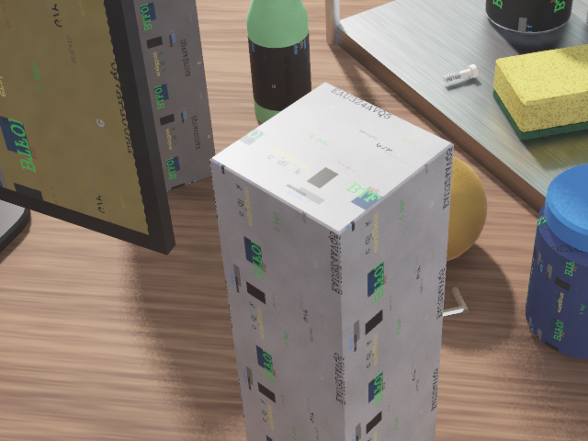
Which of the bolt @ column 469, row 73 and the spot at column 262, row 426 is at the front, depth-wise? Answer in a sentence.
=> The spot at column 262, row 426 is closer to the camera.
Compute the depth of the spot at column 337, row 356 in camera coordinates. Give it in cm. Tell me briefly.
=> Close to 42.5cm.
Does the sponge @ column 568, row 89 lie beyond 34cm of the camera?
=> yes
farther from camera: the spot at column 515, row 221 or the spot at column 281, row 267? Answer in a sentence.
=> I think the spot at column 515, row 221.
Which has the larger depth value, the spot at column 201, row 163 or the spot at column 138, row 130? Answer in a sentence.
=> The spot at column 201, row 163 is the farther one.
